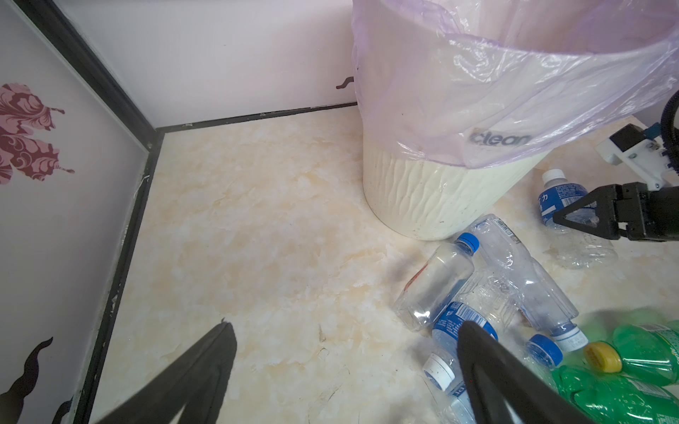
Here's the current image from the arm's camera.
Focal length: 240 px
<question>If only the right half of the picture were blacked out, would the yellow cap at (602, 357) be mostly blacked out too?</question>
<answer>yes</answer>
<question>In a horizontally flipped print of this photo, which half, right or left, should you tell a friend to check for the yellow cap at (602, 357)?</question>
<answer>left</answer>
